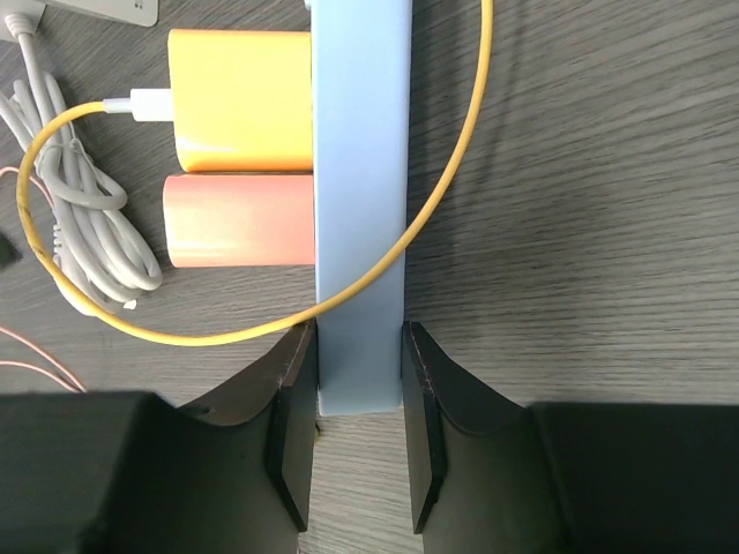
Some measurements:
Estimate the socket's position minus the fingertip point, component-wise along the camera axes x right, y down, z forward, in inches.

(0.0, -1.8, -0.9)

